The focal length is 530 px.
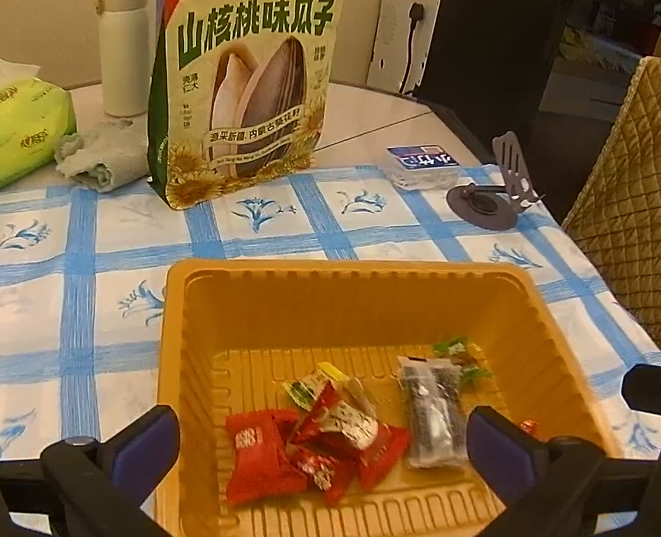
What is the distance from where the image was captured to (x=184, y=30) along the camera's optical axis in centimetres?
38.8

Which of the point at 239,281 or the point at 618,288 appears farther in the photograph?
the point at 618,288

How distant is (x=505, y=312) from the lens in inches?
15.93

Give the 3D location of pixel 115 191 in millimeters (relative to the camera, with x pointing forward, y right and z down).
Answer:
(518, -225, -82)

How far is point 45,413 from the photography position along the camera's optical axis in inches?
12.42

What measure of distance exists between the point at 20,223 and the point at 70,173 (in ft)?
0.26

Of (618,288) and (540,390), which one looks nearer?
(540,390)

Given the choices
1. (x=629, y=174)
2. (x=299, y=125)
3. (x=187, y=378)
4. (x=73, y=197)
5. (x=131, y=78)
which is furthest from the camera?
(x=629, y=174)

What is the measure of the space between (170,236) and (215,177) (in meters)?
0.08

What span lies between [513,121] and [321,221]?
2.343ft

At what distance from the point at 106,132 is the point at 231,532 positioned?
1.504 ft

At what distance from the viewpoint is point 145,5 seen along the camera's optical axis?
22.57 inches

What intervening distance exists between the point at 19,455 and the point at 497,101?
1022 mm

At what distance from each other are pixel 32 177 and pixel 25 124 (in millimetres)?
63

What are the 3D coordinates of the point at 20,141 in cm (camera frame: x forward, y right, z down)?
(49.0, -33.5, -14.1)

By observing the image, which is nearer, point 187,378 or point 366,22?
point 187,378

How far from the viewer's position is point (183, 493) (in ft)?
0.78

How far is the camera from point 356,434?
12.14 inches

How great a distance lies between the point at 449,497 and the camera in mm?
318

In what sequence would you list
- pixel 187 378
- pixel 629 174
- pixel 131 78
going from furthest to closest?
1. pixel 629 174
2. pixel 131 78
3. pixel 187 378

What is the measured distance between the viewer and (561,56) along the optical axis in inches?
113.59

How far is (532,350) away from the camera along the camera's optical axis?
37.1 centimetres

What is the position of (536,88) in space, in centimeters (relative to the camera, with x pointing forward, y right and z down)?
(101.5, 43.5, -38.5)
